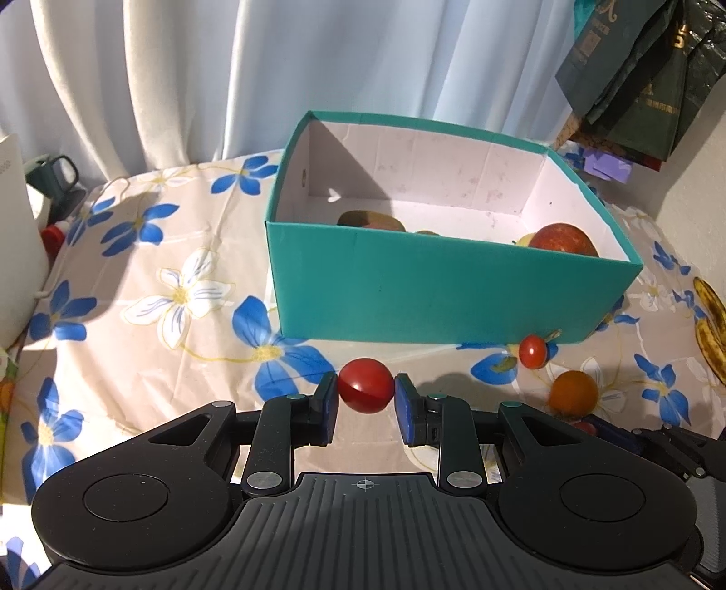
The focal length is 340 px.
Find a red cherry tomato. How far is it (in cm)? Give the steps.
Location: (364, 380)
Opposite edges: (365, 358), (365, 413)
Apparent span = 413 - 358 = 55 px
Physical span ≈ 2.4 cm
Distance = focal length × physical span / apparent span = 340 × 2.4 / 55 = 14.8 cm
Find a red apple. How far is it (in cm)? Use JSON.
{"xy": [556, 236], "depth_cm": 23.0}
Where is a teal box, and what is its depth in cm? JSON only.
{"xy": [482, 189], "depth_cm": 38.3}
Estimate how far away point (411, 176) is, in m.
0.371
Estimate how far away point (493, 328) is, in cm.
25.0
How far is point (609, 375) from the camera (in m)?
0.259
